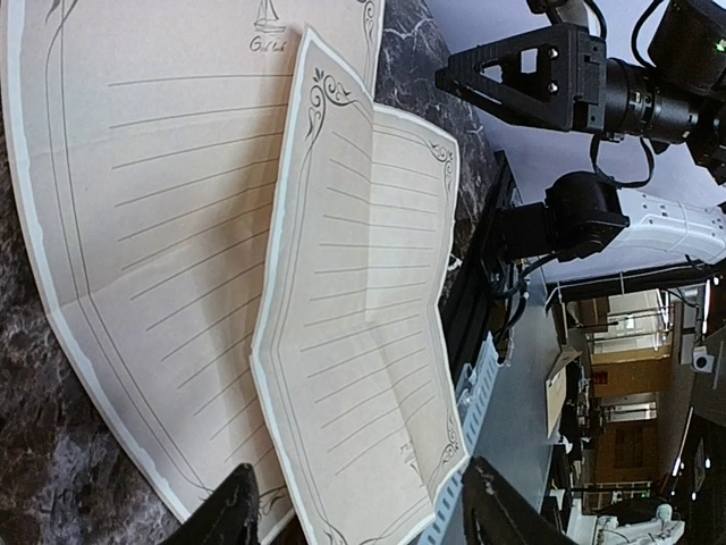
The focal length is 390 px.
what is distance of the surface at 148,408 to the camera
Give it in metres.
0.115 m.
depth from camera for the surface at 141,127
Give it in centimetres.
10.2 cm.
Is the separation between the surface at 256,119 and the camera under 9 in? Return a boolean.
True
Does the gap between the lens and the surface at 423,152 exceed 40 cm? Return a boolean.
False
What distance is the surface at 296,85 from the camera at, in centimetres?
12.9 cm.
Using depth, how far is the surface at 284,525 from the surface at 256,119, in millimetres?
173 mm.
